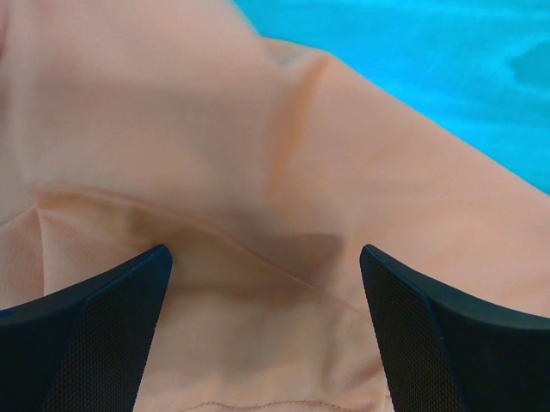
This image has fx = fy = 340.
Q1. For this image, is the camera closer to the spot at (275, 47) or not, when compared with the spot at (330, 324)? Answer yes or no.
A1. Yes

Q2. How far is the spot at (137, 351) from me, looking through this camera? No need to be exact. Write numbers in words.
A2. Twelve centimetres

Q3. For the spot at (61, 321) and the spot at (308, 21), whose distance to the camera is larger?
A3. The spot at (308, 21)

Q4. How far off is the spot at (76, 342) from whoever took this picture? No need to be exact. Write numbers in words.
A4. Eight centimetres

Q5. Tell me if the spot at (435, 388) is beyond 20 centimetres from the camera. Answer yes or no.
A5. No

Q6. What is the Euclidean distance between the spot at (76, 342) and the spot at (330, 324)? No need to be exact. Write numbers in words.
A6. Twelve centimetres

